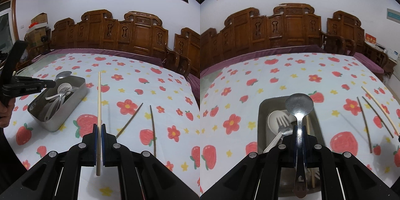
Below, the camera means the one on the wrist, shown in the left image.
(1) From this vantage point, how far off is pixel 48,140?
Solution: The depth is 21.8 cm.
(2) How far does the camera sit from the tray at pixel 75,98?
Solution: Around 28.5 cm.
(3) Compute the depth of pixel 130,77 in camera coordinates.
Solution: 43.0 cm.
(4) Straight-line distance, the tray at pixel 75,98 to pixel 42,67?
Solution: The distance is about 57.7 cm.
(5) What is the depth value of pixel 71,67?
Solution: It's about 54.2 cm away.
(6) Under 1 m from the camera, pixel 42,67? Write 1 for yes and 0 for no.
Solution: 1
